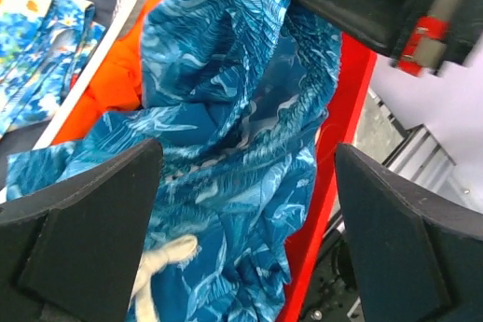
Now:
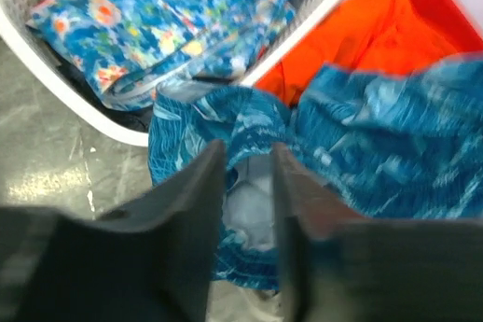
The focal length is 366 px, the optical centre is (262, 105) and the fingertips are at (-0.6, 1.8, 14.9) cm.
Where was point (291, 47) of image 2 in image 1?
[96, 69]
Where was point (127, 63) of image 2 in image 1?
out of view
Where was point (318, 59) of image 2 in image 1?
[129, 73]
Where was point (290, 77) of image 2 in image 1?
[105, 98]
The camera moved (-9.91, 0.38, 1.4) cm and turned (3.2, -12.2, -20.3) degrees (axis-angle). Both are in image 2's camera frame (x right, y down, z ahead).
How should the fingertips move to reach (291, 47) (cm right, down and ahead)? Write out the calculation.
Match in image 1: (96, 69)
Lens distortion: small
Without the rotation = (96, 69) rotated by (-3.2, 12.2, 20.3) degrees = (199, 53)
Disparity in x = 199 - 291 = -92 px
Pixels from centre = 199 - 262 = -63 px
Depth = (focal length * move right - pixels from centre * move ahead) / disparity = (366 * (-9.91) - (-63) * 1.4) / (-92) = (-3627.06 - (-88.2)) / (-92) = -3538.86 / (-92) = 38.5 cm
Right of the camera = (x - centre x) * depth / focal length = (291 - 262) * 38.5 / 366 = 3.1 cm
Down from the camera = (y - centre y) * depth / focal length = (47 - 105) * 38.5 / 366 = -6.1 cm
Offset = (right, down, depth) - fingertips = (3.1, -6.1, 38.5) - (-0.6, 1.8, 14.9) = (3.7, -7.9, 23.6) cm
Is that point where the fingertips would close? no
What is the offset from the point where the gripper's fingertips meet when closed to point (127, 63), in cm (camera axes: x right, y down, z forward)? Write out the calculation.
Match in image 1: out of view, so can't triangulate
Depth: about 34.0 cm
Right of the camera = (x - centre x) * depth / focal length = (127 - 262) * 34.0 / 366 = -12.5 cm
Down from the camera = (y - centre y) * depth / focal length = (63 - 105) * 34.0 / 366 = -3.9 cm
Offset = (right, down, depth) - fingertips = (-12.5, -3.9, 34.0) - (-0.6, 1.8, 14.9) = (-11.9, -5.7, 19.1) cm
Is that point where the fingertips would close? no
